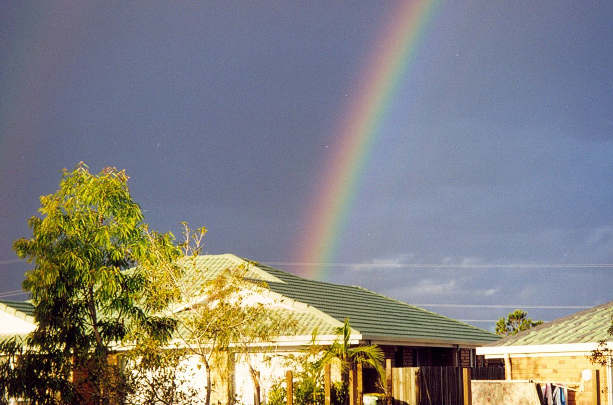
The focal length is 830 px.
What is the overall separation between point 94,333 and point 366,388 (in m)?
9.18

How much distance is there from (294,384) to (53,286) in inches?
262

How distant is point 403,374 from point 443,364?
9.27m

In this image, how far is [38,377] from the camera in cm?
2139

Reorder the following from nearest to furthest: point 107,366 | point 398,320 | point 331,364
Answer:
point 107,366 → point 331,364 → point 398,320

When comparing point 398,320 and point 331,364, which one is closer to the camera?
point 331,364

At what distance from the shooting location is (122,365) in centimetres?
2122

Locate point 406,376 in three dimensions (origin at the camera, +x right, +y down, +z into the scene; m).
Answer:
(2.63, 4.57, 21.88)

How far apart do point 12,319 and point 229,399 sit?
11.6 meters

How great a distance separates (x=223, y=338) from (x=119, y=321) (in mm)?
5398

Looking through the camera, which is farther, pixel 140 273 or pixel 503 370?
pixel 503 370

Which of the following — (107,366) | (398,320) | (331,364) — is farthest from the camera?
(398,320)

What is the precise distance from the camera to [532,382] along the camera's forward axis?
20.0 m

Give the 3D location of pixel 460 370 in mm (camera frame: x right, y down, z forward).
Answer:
(4458, 4860, 24125)

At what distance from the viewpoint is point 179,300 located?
18781mm

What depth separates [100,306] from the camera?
73.8ft

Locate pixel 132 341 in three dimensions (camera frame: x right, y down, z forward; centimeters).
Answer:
(-424, 339, 2033)

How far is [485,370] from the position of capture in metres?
26.5

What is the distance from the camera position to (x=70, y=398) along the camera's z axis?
21.5 metres

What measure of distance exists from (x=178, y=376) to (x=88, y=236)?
6.90m

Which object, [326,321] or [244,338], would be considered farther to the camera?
[326,321]

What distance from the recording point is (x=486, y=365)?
33688 millimetres

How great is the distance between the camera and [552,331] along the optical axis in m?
24.6
